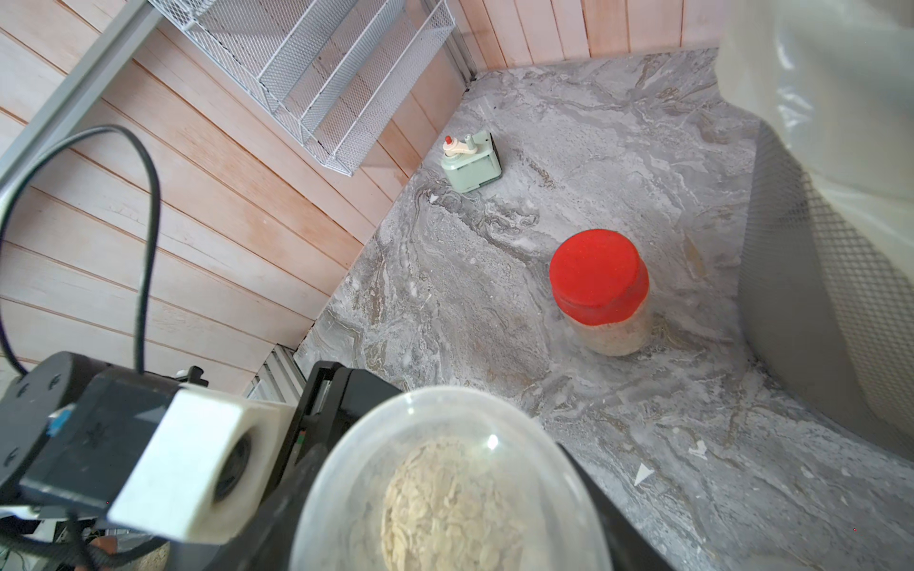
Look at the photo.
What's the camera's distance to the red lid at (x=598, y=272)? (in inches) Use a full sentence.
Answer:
The image puts the red lid at (x=598, y=272) at a depth of 10 inches.
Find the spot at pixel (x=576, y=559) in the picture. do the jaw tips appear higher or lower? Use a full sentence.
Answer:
The jaw tips are higher in the picture.
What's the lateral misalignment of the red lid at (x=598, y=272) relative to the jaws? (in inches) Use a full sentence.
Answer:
Taken left-right from the claw, the red lid at (x=598, y=272) is located 5 inches right.
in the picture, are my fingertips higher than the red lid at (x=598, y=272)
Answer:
No.
